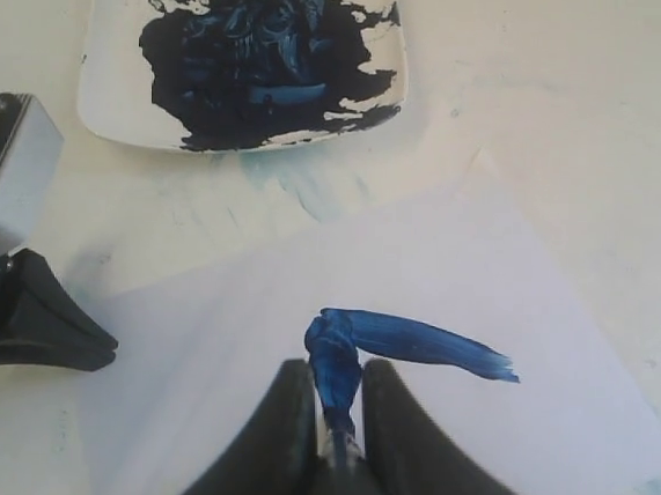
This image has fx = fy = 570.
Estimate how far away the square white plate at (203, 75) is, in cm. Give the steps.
True size ≈ 24.2 cm
Opposite edges: (81, 75), (406, 75)
Size in pixels = 406 - 81 = 325 px
Depth = focal length · true size / size in pixels = 570 · 24.2 / 325 = 42.4 cm
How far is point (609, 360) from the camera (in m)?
0.333
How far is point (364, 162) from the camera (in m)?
0.402
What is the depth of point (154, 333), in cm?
34.3
